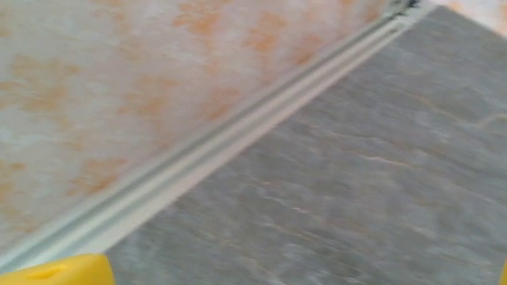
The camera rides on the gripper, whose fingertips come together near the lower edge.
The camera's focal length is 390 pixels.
**fingertips to the metal rail at (237, 125), forward component along the tool axis only? In millimeters, please.**
approximately 296 mm

**Is it a move to the right to line the TCP up with the metal rail at (237, 125)?**
no

